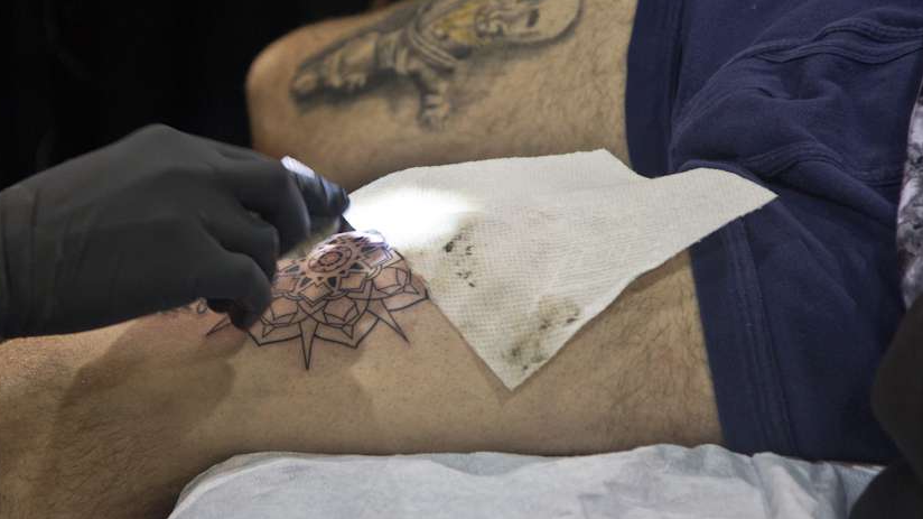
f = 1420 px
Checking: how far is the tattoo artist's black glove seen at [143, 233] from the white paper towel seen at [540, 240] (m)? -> The estimated distance from the white paper towel seen at [540, 240] to the tattoo artist's black glove seen at [143, 233] is 0.186 m.
